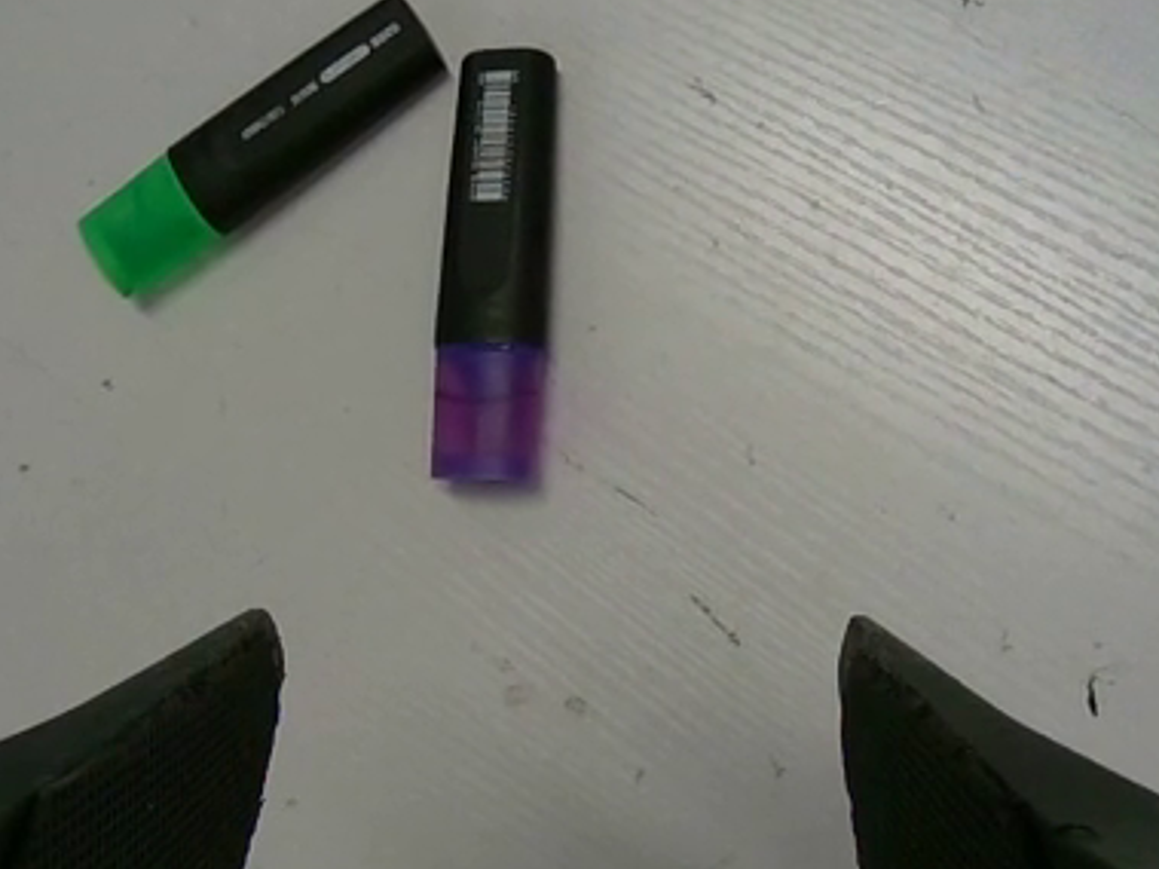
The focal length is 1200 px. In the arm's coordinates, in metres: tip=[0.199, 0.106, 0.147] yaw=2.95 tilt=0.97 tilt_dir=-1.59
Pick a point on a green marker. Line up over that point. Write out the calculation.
Green marker: pixel (258, 142)
Going straight down, the gripper lands at: (727, 613)
Error right in the image ≈ -0.115 m
Error up in the image ≈ 0.117 m
Image right, in the arm's axes = (cos(yaw), sin(yaw)) = (cos(2.95), sin(2.95)) = (-0.982, 0.190)
Image up, in the arm's axes = (-sin(yaw), cos(yaw)) = (-0.190, -0.982)
Move = error right * image right + error up * image up = -0.115 * (-0.982, 0.190) + 0.117 * (-0.190, -0.982) = (0.091, -0.137) m
New position = tip + move = (0.199, 0.106) + (0.091, -0.137) = (0.290, -0.031) m
Length of the move = sqrt(0.091^2 + (-0.137)^2) = 0.164 m
Lined up to begin with (within 0.02 m)? 0.164 >= 0.02, so no
